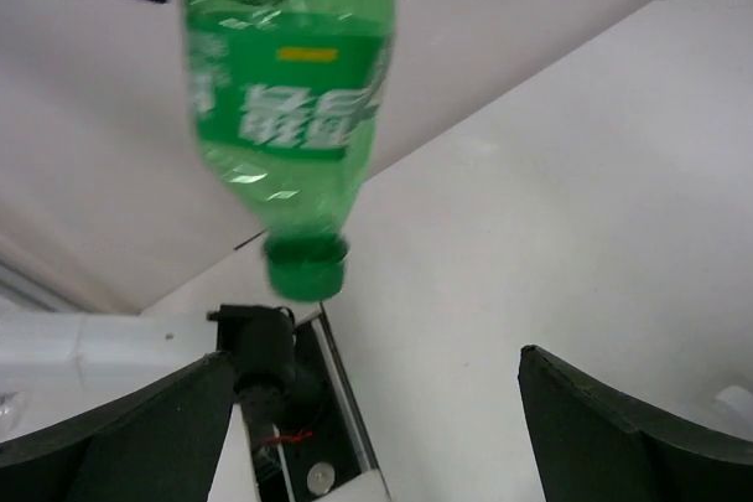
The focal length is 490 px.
In the direction the gripper is pointing, how far off is the green bottle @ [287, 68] in metres? No need to be exact.
0.04 m.

How far must I translate sideways so my jaws align with the green bottle in metres? No need to be exact.
0.02 m left.

